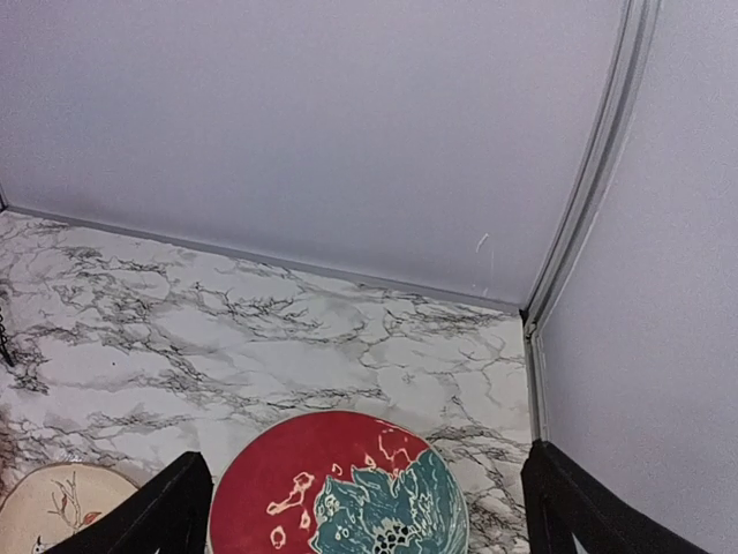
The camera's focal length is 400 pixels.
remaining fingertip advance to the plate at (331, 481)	141 mm
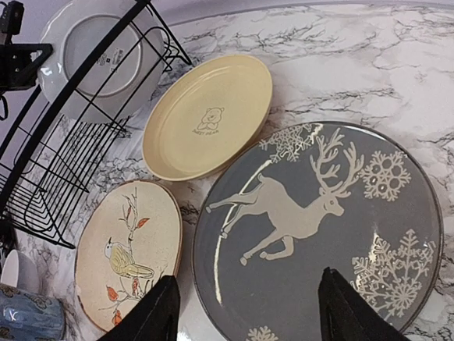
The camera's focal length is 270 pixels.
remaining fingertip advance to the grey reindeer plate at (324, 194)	121 mm
